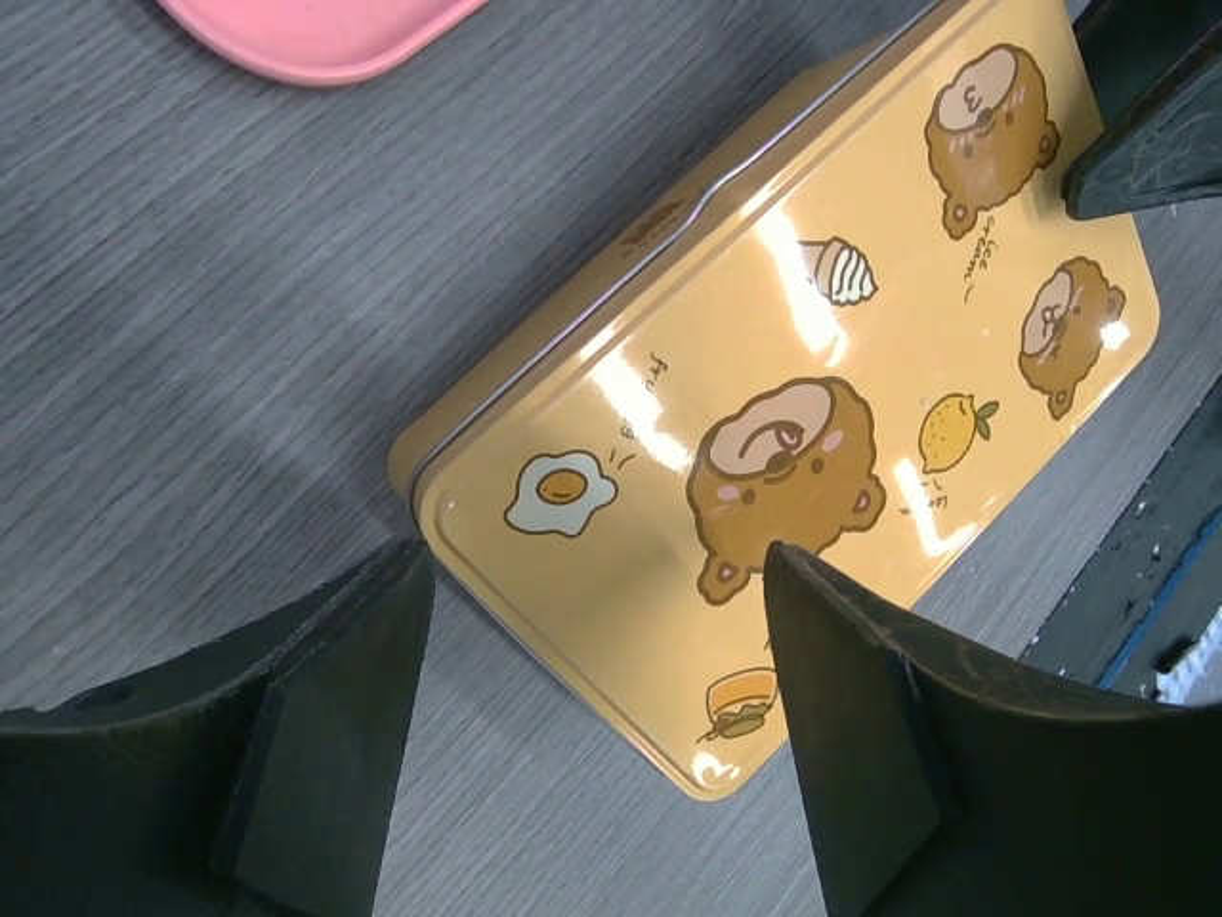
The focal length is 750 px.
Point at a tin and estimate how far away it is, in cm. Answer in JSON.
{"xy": [764, 325], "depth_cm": 16.5}
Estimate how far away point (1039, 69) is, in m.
0.175
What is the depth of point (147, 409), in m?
0.165
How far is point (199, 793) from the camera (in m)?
0.064
